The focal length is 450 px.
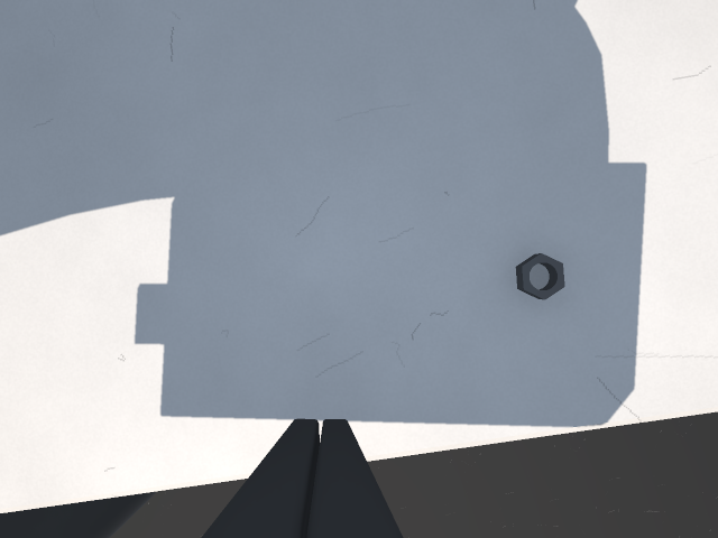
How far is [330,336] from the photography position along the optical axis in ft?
0.368

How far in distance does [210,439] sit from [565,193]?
0.356ft

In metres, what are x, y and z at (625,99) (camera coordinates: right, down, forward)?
(0.066, -0.042, 0.110)

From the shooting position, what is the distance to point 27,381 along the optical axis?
4.53 inches

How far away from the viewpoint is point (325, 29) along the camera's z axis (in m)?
0.114

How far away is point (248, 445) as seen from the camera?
0.112m

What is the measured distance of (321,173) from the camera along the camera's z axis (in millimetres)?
113

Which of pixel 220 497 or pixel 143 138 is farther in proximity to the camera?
pixel 220 497

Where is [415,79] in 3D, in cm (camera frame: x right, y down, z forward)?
(1.4, -4.8, 11.2)

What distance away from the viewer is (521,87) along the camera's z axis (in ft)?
0.365

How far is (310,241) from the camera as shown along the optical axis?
0.113 m

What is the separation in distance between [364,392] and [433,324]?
0.024 metres

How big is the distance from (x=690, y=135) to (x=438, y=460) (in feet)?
2.249

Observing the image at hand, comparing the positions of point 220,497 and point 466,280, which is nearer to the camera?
point 466,280

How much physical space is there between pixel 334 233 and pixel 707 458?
84.9 cm

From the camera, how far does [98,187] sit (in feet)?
0.378
